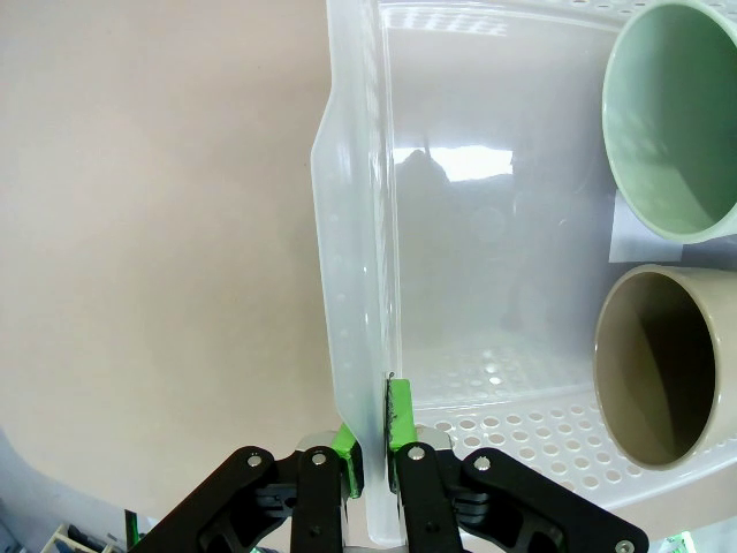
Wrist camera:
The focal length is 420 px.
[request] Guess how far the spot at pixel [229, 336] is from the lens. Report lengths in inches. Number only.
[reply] 9.2
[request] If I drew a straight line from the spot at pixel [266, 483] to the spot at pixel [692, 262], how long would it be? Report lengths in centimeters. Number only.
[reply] 24.5
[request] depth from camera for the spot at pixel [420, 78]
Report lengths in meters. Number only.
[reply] 0.172
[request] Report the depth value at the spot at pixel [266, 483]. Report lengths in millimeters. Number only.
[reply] 94
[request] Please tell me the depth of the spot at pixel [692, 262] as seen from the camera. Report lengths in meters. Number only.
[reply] 0.192
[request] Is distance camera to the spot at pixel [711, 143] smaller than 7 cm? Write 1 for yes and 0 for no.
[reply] 0
